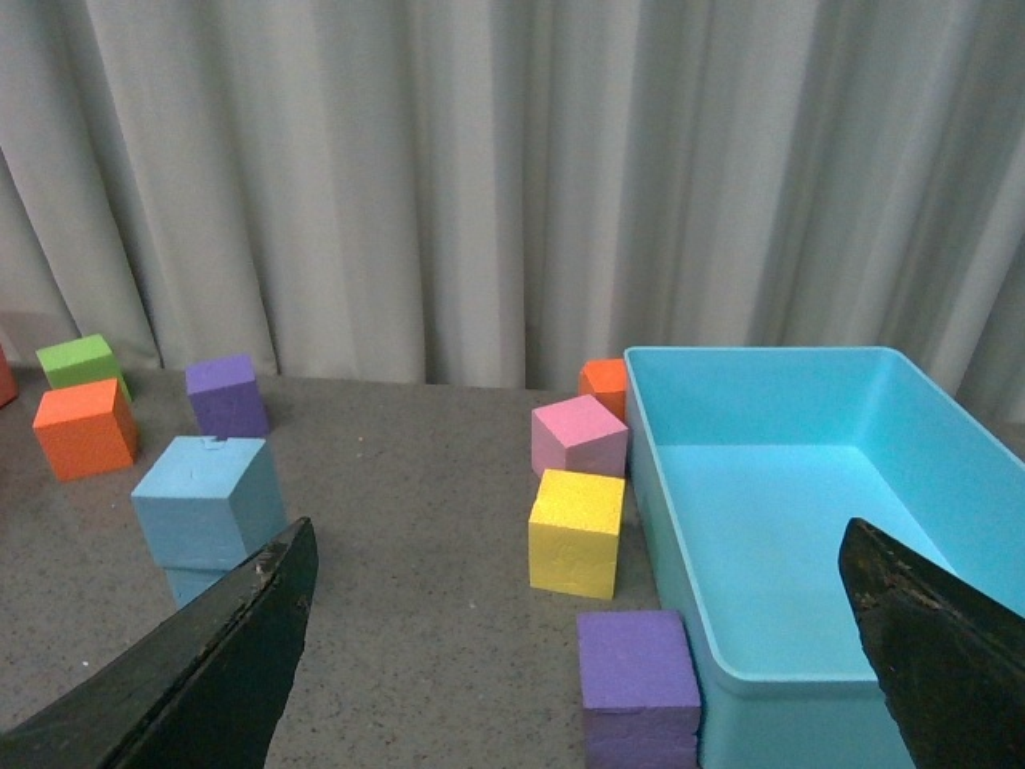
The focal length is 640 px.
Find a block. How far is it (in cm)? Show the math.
Location: (578, 505)
Edges: (567, 591), (580, 473)
Size in pixels = sqrt((580 - 567)**2 + (591 - 473)**2) = 119 px
True size ~ 8.3 cm
Depth = focal length * true size / size in pixels = 640 * 8.3 / 119 = 44.6 cm
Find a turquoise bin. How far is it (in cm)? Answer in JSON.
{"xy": [763, 447], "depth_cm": 60.0}
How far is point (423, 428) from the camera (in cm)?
63.5
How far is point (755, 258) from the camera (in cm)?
61.2
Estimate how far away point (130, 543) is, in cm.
49.8
